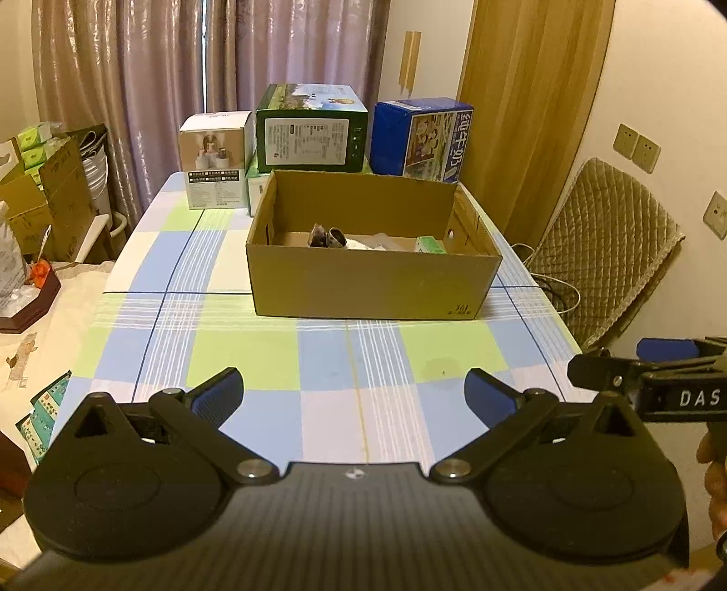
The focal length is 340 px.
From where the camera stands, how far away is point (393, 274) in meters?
0.435

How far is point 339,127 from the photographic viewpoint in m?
0.564

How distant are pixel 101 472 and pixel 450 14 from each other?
1079mm

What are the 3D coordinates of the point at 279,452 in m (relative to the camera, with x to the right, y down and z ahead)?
(-0.083, 0.179, 0.335)

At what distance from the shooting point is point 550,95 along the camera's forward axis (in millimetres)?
763

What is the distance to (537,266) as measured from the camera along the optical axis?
1.075 meters

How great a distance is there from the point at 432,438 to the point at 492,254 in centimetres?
26.1

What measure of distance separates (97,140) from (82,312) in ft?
3.065

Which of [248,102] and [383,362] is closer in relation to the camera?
[383,362]

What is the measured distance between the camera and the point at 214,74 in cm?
120.2

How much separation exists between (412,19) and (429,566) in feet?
4.476

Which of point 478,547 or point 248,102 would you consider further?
point 248,102

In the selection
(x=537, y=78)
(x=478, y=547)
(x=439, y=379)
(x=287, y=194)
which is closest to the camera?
(x=478, y=547)

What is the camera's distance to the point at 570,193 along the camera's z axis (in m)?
0.907

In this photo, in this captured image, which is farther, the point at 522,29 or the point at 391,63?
the point at 391,63

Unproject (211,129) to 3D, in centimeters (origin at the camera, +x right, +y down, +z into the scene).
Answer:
(-27.2, -30.2, 55.3)

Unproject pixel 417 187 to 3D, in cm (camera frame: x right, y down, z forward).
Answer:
(11.1, -18.0, 57.6)

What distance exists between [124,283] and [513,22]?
1070 mm

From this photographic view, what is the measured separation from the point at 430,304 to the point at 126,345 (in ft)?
1.473

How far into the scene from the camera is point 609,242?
771 millimetres

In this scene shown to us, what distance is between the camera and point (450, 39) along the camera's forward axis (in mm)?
729

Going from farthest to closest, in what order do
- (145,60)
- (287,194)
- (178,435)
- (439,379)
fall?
(145,60)
(287,194)
(439,379)
(178,435)

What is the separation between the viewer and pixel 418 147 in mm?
655
